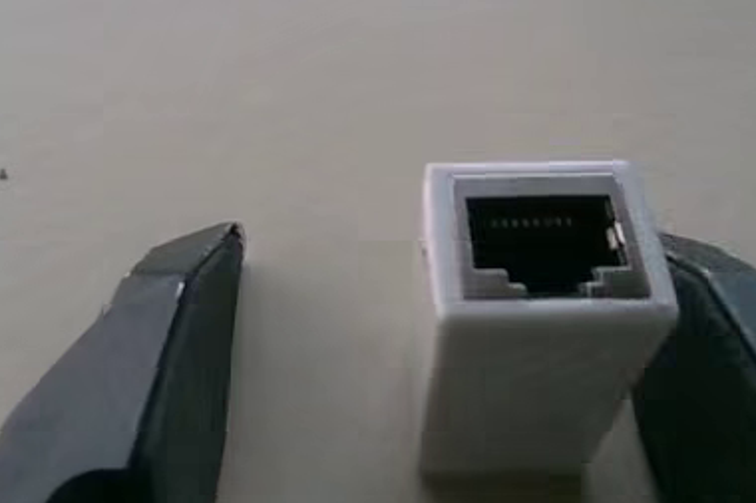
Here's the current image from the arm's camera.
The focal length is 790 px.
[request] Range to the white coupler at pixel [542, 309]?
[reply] 0.071 metres
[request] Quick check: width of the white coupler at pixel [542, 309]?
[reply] 0.022 metres
